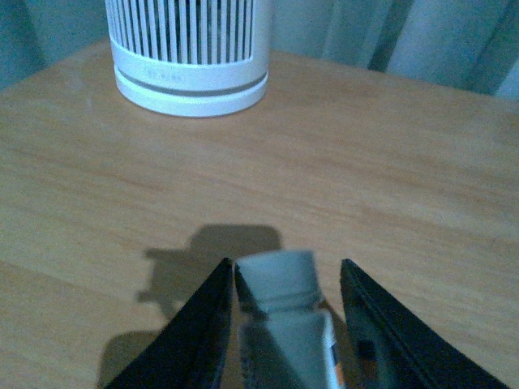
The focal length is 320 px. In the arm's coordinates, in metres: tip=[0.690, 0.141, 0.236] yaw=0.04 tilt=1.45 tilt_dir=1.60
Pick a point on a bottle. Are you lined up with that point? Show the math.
Bottle: pixel (280, 317)
Where the gripper would land if it went straight down: (285, 270)
Error right in the image ≈ -0.003 m
Error up in the image ≈ -0.017 m
Image right, in the arm's axes = (cos(yaw), sin(yaw)) = (cos(0.04), sin(0.04)) = (0.999, 0.040)
Image up, in the arm's axes = (-sin(yaw), cos(yaw)) = (-0.040, 0.999)
Move = error right · image right + error up · image up = -0.003 · (0.999, 0.040) + (-0.017) · (-0.040, 0.999) = (-0.002, -0.017) m
Goal = tip + move = (0.690, 0.141) + (-0.002, -0.017) = (0.688, 0.124) m
Distance to move = √((-0.002)² + (-0.017)²) = 0.017 m
Lined up (within 0.02 m)? 0.017 < 0.02, so yes
